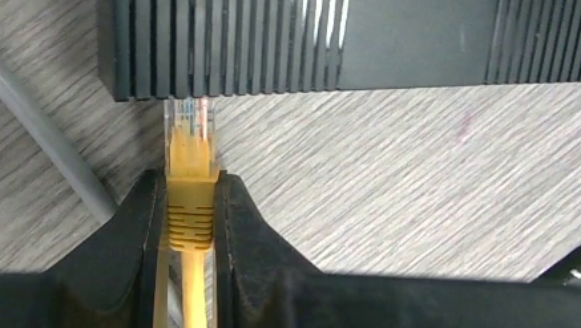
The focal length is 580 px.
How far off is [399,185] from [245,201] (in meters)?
0.071

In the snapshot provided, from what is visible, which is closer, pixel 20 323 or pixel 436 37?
pixel 20 323

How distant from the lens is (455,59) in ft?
0.454

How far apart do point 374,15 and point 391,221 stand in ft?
0.251

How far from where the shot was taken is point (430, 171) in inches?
7.20

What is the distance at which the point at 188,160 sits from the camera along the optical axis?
133 millimetres

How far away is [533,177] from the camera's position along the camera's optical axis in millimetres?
200

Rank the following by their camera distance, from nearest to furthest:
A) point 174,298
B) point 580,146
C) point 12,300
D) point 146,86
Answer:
1. point 12,300
2. point 146,86
3. point 174,298
4. point 580,146

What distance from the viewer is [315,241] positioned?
0.576ft

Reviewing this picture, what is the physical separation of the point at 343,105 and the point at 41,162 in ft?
0.270

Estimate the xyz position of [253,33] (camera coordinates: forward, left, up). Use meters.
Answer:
(0.117, 0.008, 0.027)

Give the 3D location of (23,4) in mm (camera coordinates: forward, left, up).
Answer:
(121, 61, 36)

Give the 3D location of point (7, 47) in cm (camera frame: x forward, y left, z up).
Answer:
(12.3, 6.5, 2.7)

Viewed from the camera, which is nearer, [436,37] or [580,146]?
[436,37]

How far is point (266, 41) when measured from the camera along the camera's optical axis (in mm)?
119

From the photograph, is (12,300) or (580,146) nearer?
(12,300)

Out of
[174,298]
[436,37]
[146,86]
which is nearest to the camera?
[146,86]

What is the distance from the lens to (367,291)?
3.6cm

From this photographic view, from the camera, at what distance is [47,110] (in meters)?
0.132

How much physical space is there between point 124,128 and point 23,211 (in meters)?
0.033

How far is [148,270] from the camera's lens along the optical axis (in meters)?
0.085

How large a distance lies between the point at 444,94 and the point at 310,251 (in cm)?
6.0
